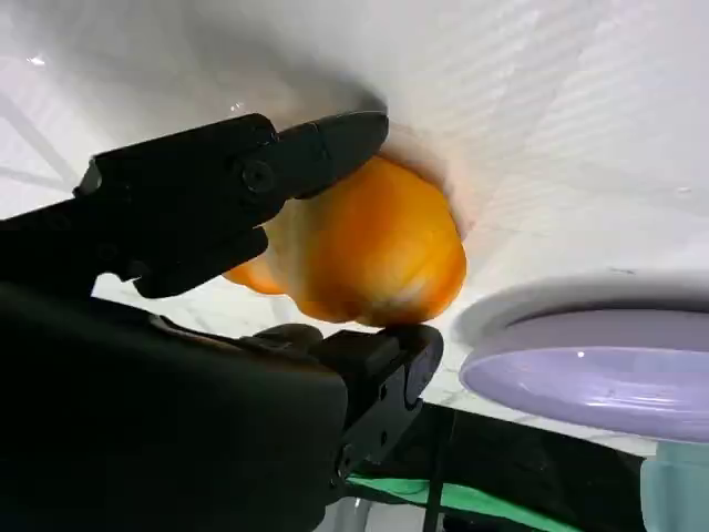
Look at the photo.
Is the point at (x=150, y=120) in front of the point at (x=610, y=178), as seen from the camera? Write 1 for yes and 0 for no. 0
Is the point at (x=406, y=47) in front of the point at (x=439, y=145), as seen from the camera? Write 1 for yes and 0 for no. 1
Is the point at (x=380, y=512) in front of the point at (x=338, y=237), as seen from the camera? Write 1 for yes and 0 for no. 0
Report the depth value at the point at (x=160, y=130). 0.160 m
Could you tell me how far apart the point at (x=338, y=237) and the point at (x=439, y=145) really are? 0.046 m
